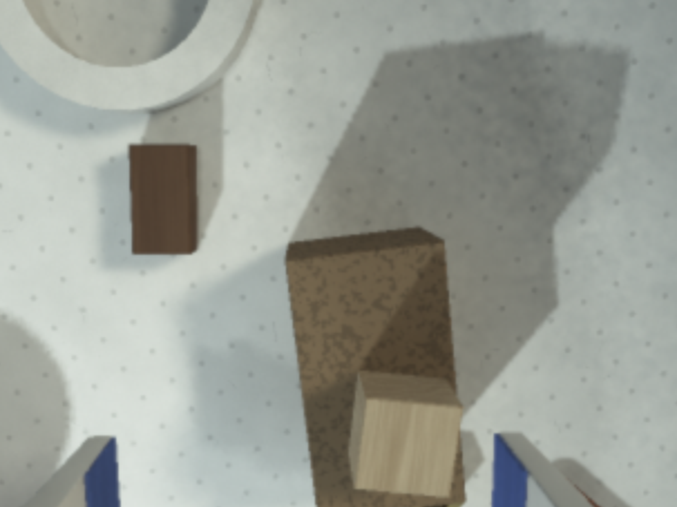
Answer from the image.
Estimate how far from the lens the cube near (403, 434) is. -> 0.240 metres.
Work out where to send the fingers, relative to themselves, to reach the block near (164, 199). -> 0.056 metres left; 0.058 metres up; 0.144 metres forward.
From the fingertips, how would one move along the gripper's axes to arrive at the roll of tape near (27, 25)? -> 0.106 metres left; 0.124 metres up; 0.141 metres forward.
